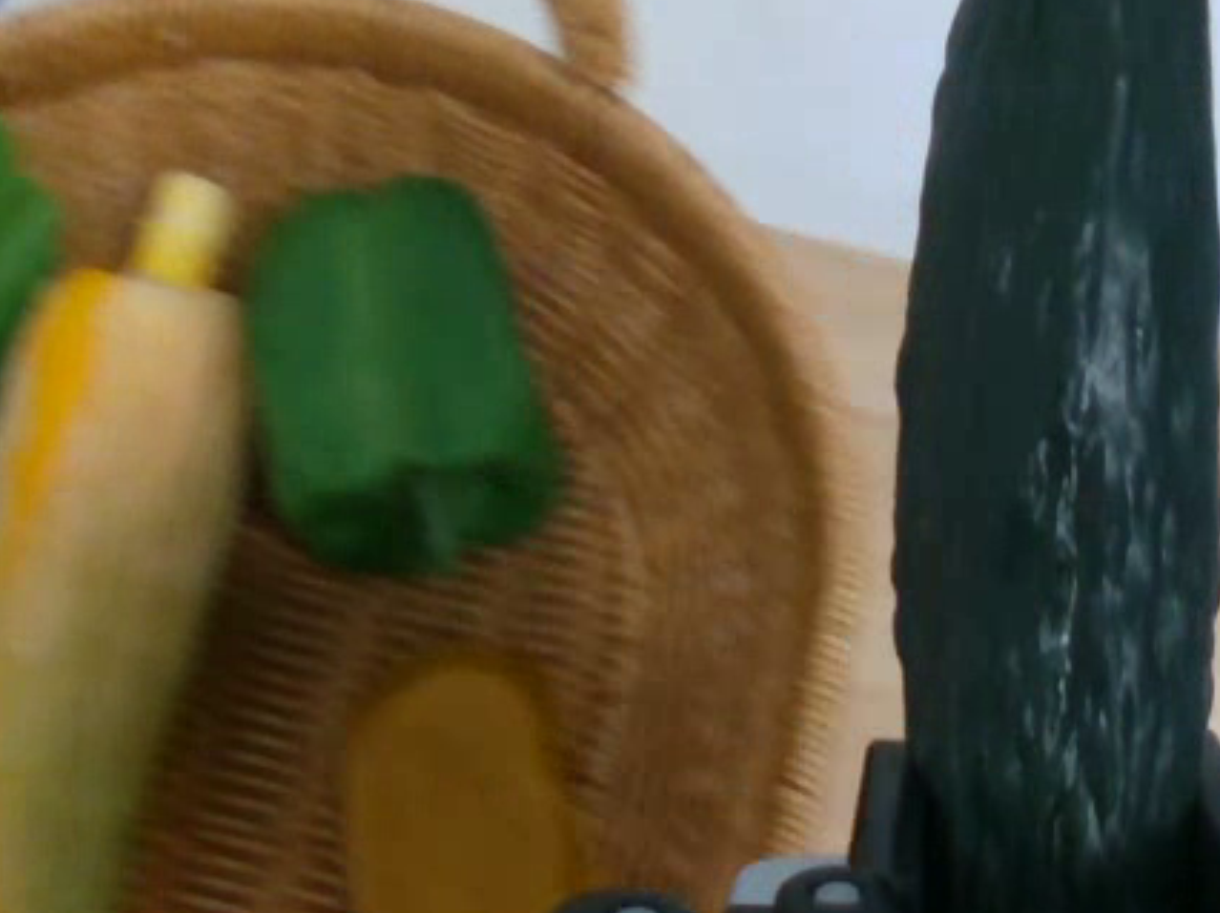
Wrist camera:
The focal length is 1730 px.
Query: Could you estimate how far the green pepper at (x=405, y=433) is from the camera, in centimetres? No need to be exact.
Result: About 38 cm.
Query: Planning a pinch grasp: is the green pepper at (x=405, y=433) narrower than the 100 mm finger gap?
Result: Yes.
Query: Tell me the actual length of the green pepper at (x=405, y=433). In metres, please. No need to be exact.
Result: About 0.09 m.
